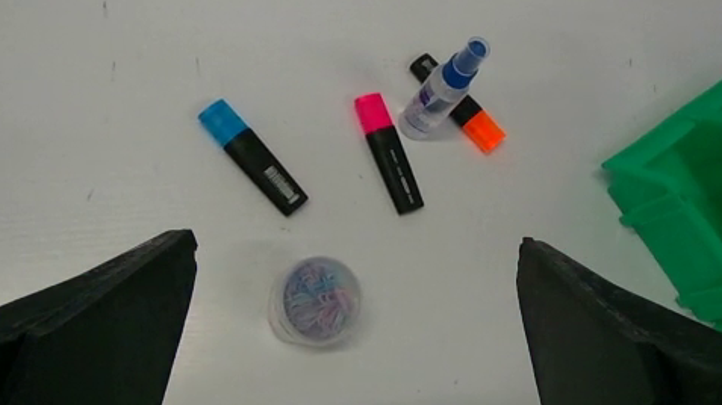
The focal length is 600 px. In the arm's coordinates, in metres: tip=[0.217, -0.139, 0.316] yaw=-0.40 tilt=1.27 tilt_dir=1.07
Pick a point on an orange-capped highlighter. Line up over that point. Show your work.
Orange-capped highlighter: pixel (469, 115)
Spot straight below the gripper: (235, 354)
Offset right in the image ~ 0.182 m
Offset up in the image ~ 0.207 m
Image right, in the arm's axes = (cos(yaw), sin(yaw)) = (cos(-0.40), sin(-0.40)) = (0.921, -0.389)
Image up, in the arm's axes = (-sin(yaw), cos(yaw)) = (0.389, 0.921)
Move = offset right * image right + offset up * image up = 0.182 * (0.921, -0.389) + 0.207 * (0.389, 0.921) = (0.248, 0.120) m
New position = tip + move = (0.217, -0.139) + (0.248, 0.120) = (0.465, -0.019) m
Distance to move = sqrt(0.248**2 + 0.120**2) = 0.276 m
Lined up to begin with (within 0.02 m)? 0.276 >= 0.02, so no
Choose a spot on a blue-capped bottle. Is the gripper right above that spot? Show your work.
Blue-capped bottle: pixel (445, 86)
Spot straight below the gripper: (235, 354)
Offset right in the image ~ 0.127 m
Offset up in the image ~ 0.187 m
Image right, in the arm's axes = (cos(yaw), sin(yaw)) = (cos(-0.40), sin(-0.40)) = (0.921, -0.389)
Image up, in the arm's axes = (-sin(yaw), cos(yaw)) = (0.389, 0.921)
Move = offset right * image right + offset up * image up = 0.127 * (0.921, -0.389) + 0.187 * (0.389, 0.921) = (0.190, 0.123) m
New position = tip + move = (0.217, -0.139) + (0.190, 0.123) = (0.407, -0.016) m
Distance to move = sqrt(0.190**2 + 0.123**2) = 0.226 m
Lined up (within 0.02 m)? 0.226 >= 0.02, so no
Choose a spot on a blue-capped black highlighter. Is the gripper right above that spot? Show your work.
Blue-capped black highlighter: pixel (233, 135)
Spot straight below the gripper: (235, 354)
Offset right in the image ~ -0.018 m
Offset up in the image ~ 0.160 m
Image right, in the arm's axes = (cos(yaw), sin(yaw)) = (cos(-0.40), sin(-0.40)) = (0.921, -0.389)
Image up, in the arm's axes = (-sin(yaw), cos(yaw)) = (0.389, 0.921)
Move = offset right * image right + offset up * image up = -0.018 * (0.921, -0.389) + 0.160 * (0.389, 0.921) = (0.046, 0.154) m
New position = tip + move = (0.217, -0.139) + (0.046, 0.154) = (0.263, 0.015) m
Distance to move = sqrt(0.046**2 + 0.154**2) = 0.161 m
Lined up (within 0.02 m)? 0.161 >= 0.02, so no
